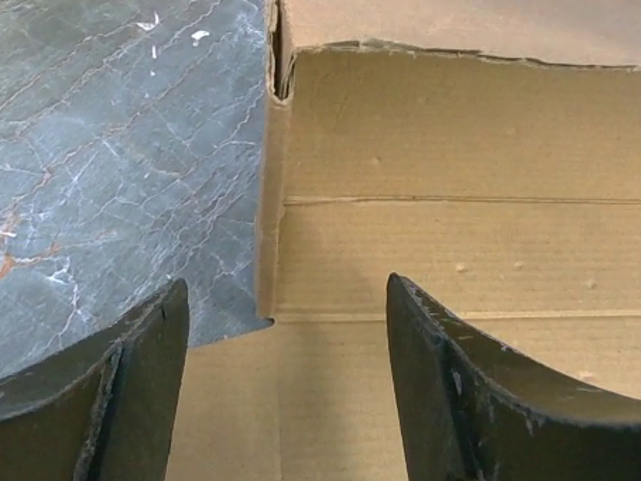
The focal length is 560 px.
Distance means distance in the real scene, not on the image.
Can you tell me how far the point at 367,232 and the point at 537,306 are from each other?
68mm

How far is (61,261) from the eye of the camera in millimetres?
191

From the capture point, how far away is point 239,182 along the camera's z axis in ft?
0.710

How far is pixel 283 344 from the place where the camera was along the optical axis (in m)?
0.188

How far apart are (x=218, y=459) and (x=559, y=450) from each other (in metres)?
0.133

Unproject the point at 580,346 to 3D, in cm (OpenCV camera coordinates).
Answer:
(9.2, 3.8, 20.1)

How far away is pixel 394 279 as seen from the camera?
15.3 centimetres

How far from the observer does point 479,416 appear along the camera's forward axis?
0.079m

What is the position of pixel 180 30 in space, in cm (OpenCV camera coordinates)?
(-6.5, -9.8, 25.1)

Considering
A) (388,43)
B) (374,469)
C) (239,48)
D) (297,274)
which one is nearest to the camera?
(388,43)

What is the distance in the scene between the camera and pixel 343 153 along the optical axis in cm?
19.1

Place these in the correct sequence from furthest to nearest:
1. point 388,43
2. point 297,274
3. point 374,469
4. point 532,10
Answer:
point 297,274 → point 374,469 → point 532,10 → point 388,43

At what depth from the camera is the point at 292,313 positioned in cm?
19.3

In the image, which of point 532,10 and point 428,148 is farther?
point 428,148

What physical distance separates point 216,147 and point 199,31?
6.8 centimetres

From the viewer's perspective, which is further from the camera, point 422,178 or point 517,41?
point 422,178

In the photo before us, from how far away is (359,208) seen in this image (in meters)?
0.217

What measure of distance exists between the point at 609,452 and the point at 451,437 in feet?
0.148

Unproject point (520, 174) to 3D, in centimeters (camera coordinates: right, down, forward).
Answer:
(7.5, -2.5, 21.0)

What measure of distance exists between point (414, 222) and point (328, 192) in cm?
3.6

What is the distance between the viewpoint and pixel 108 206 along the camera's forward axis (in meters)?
0.203

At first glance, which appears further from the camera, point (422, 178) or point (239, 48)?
point (239, 48)

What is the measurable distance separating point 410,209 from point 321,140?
0.055 m
